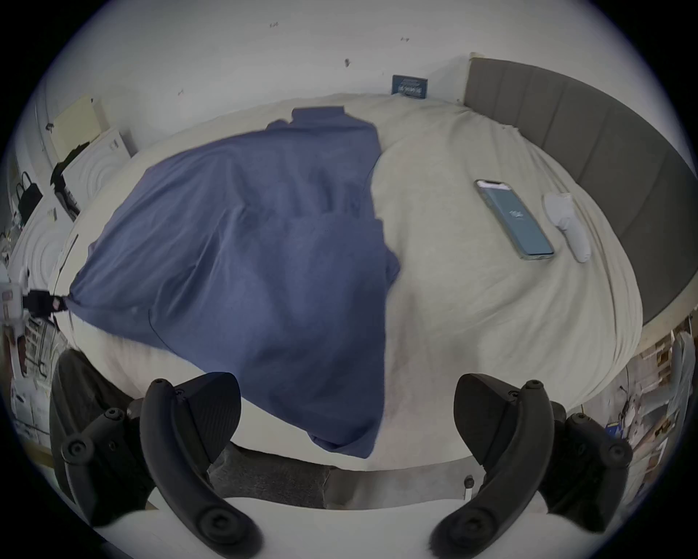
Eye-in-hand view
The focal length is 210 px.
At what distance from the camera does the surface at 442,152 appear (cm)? Roughly 23.5 cm.
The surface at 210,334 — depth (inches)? Its depth is about 5.0 in.
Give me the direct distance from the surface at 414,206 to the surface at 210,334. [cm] Straight line: 20.3 cm.
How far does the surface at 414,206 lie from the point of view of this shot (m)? 0.179 m, roughly.
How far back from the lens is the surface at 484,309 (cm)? Its depth is about 12.6 cm.
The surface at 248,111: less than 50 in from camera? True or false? true
